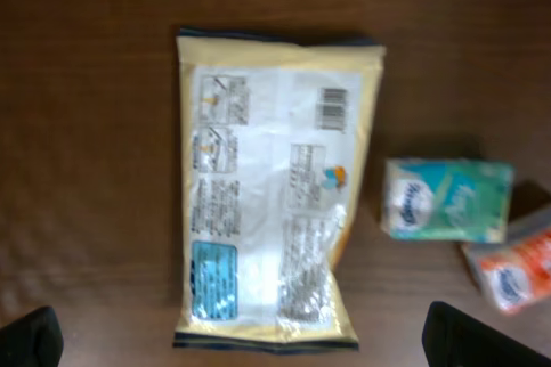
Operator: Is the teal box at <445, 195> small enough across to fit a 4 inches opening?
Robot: yes
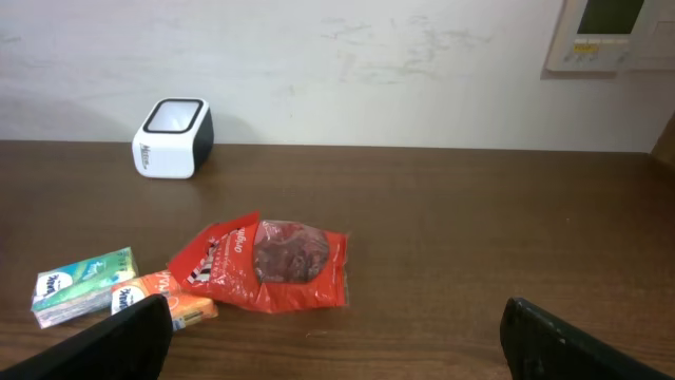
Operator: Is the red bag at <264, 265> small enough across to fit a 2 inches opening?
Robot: no
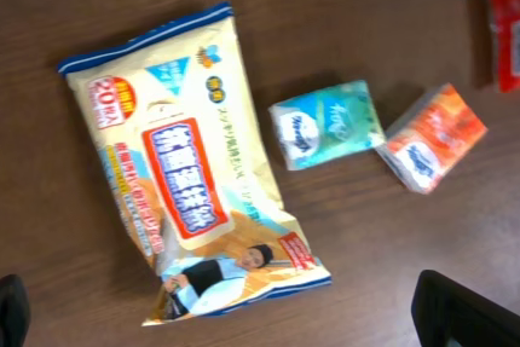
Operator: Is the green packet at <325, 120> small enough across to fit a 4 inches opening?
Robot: yes
